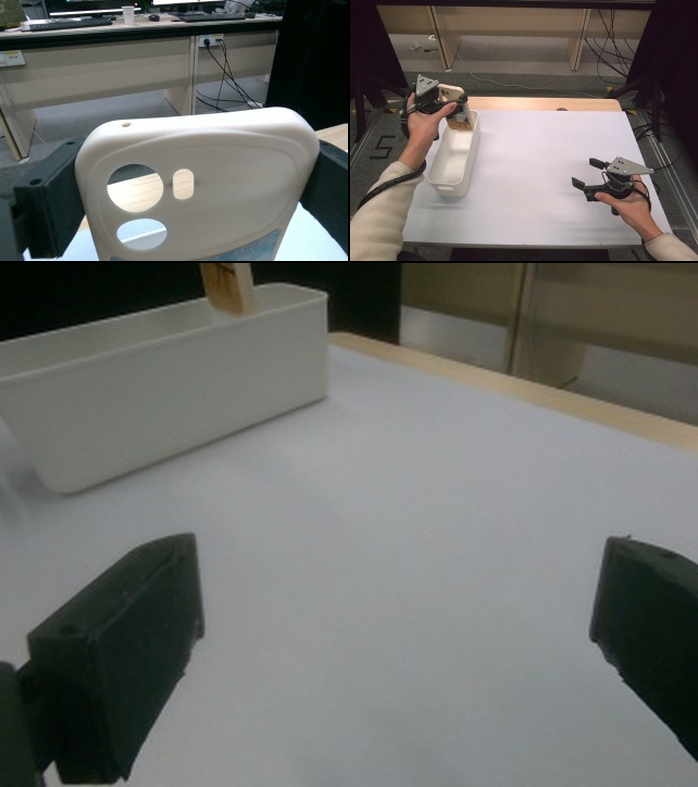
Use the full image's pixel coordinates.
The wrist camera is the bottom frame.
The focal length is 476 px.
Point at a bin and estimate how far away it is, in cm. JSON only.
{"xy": [162, 371], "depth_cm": 35.4}
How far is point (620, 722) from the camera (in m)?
0.196
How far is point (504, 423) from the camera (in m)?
0.414
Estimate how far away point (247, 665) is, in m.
0.230
